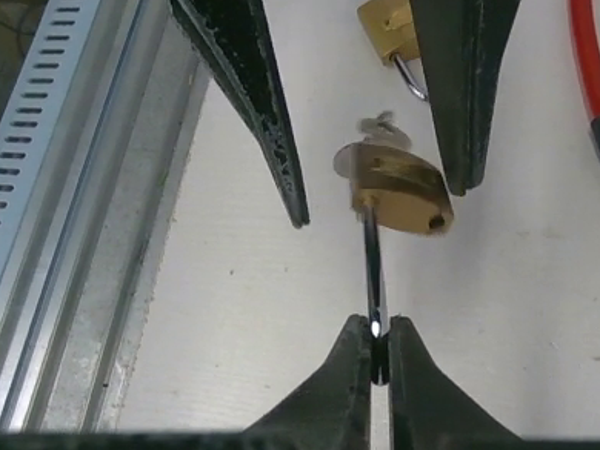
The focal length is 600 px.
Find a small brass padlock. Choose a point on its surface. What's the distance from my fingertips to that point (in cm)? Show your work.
Where the fingertips would meet: pixel (382, 331), depth ~ 14.9 cm
Small brass padlock: pixel (394, 183), depth ~ 16.9 cm
Forward = object depth - fingertip depth = 16.9 - 14.9 = 2.0 cm
Right of the fingertips ~ 0.3 cm
Down from the fingertips ~ -3.9 cm
Distance = sqrt(forward**2 + right**2 + down**2) = sqrt(2.0**2 + 0.3**2 + (-3.9)**2) = 4.4 cm
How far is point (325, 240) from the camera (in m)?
0.315
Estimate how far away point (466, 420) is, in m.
0.084
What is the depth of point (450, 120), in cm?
16.9
